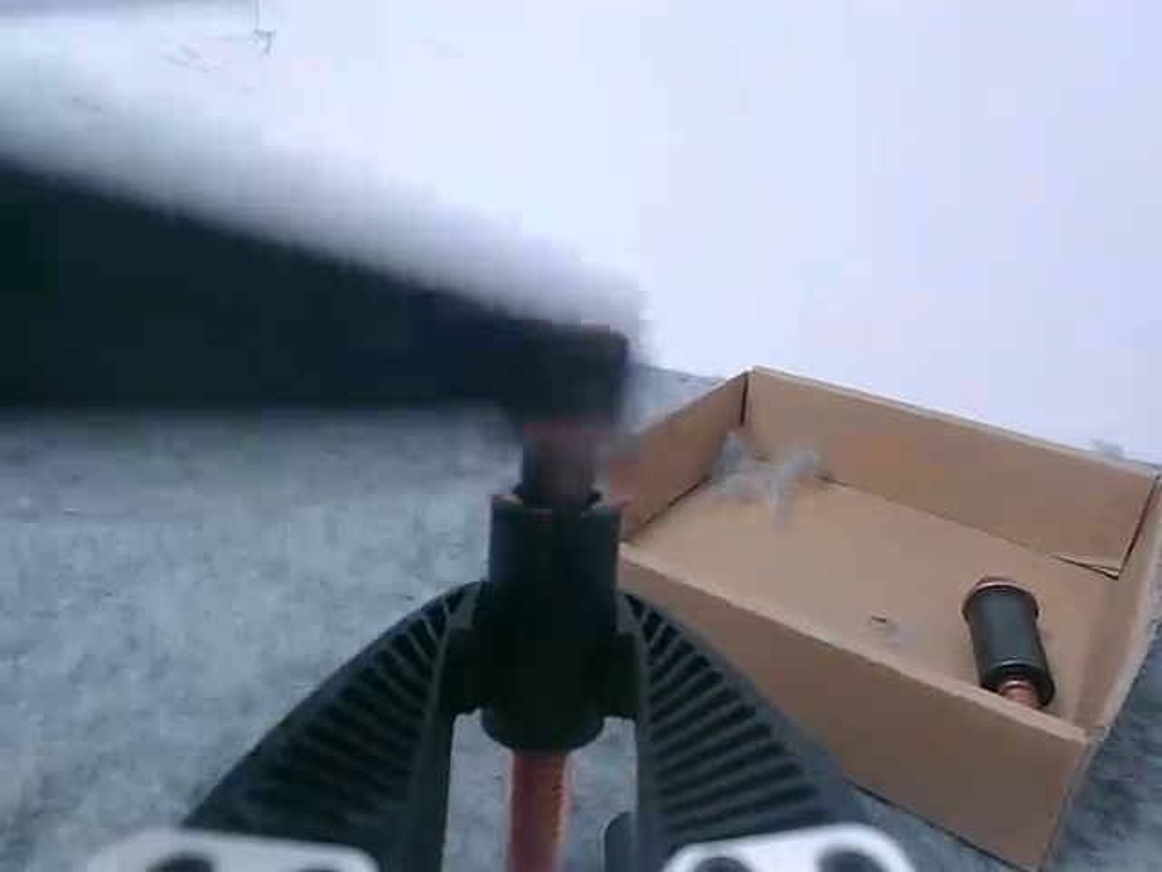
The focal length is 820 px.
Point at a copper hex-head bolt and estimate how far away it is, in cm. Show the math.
Position in the image: (1003, 613)
Edge pixels: (974, 651), (1040, 637)
Span in pixels = √((1040 − 974)² + (651 − 637)²) = 67 px
Actual span ≈ 1.8 cm
Distance = focal length × actual span / span in pixels = 820 × 1.8 / 67 = 22.0 cm
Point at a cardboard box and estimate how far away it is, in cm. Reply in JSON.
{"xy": [832, 604], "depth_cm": 27.4}
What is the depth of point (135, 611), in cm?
27.2
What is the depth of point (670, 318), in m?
0.48
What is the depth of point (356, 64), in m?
0.54
